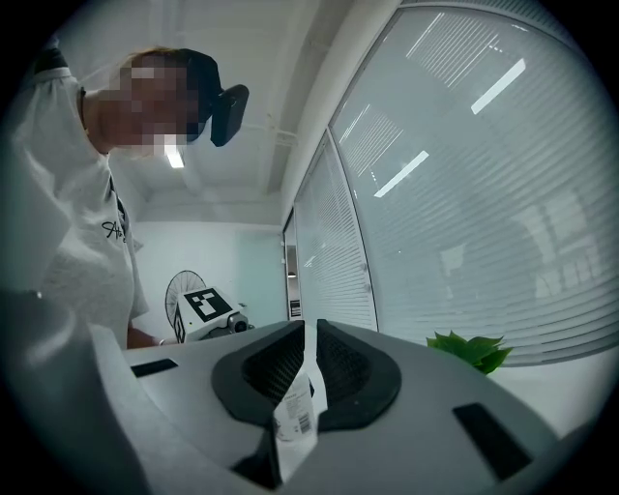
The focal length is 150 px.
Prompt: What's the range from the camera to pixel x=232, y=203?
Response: 2.64 m.

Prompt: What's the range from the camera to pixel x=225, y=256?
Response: 2.24 m.

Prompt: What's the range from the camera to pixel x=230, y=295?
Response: 2.07 m.

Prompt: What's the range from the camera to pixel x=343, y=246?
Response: 0.85 m.

